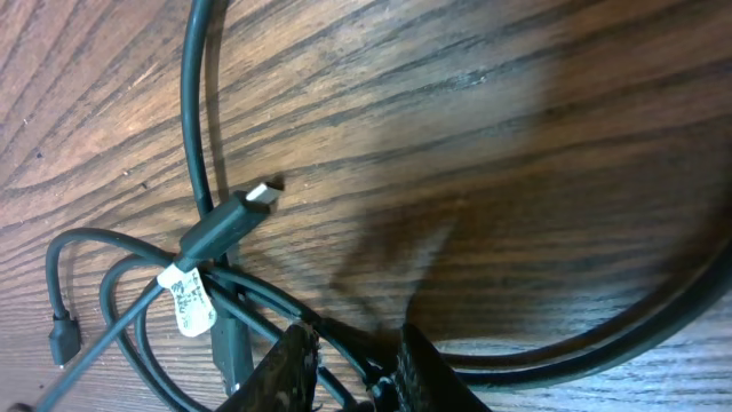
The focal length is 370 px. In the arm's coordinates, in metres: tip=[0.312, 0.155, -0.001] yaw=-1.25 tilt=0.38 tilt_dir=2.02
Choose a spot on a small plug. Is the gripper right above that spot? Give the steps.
Small plug: pixel (64, 338)
Where the gripper would land: (373, 319)
Error right in the picture ≈ -0.162 m
Error up in the picture ≈ -0.069 m
Picture right, in the arm's axes = (cos(yaw), sin(yaw)) = (cos(-1.25), sin(-1.25)) = (0.315, -0.949)
Picture up, in the arm's axes = (-sin(yaw), cos(yaw)) = (0.949, 0.315)
Move = error right × picture right + error up × picture up = -0.162 × (0.315, -0.949) + (-0.069) × (0.949, 0.315) = (-0.117, 0.132) m
Target = tip + move = (0.312, 0.155) + (-0.117, 0.132) = (0.195, 0.287) m
Distance to move = √((-0.117)² + 0.132²) = 0.176 m
Lined up (within 0.02 m)? 0.176 ≥ 0.02, so no
